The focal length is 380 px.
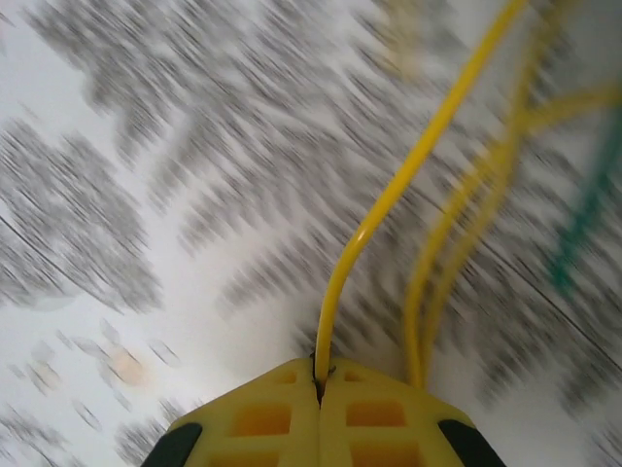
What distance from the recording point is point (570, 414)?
86 mm

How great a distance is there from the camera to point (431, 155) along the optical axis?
7.9 cm

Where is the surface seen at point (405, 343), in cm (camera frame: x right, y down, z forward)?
(2.1, 2.6, 8.8)

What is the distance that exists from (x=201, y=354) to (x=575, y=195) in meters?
0.094

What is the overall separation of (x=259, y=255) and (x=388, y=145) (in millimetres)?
38

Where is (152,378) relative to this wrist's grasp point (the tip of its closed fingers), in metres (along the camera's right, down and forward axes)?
(-0.045, 0.004, 0.008)

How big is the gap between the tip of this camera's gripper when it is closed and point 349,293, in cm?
2.3

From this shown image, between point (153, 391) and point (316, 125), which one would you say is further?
point (153, 391)

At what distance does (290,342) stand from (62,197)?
0.068 metres

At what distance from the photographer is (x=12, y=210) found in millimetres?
98

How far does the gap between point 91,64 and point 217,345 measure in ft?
0.240

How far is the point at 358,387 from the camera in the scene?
0.074 metres

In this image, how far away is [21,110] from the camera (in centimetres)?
9.2

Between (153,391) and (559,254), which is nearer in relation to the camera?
(559,254)

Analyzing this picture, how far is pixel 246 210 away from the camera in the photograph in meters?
0.088

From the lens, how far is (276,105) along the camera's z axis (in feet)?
0.270

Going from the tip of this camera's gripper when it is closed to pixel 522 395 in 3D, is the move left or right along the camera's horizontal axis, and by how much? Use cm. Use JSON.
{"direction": "right", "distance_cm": 4.7}

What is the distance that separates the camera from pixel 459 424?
0.202ft

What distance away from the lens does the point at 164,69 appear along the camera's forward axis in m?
0.084

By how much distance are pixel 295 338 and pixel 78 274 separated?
0.060 meters

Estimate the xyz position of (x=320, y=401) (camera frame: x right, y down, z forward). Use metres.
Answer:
(0.001, 0.032, 0.072)

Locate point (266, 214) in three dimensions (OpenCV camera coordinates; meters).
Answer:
(-0.011, -0.004, 0.088)

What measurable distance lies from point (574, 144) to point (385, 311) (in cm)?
5.2

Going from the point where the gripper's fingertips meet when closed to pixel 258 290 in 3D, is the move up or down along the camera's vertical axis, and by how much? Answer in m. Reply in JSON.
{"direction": "up", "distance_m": 0.022}
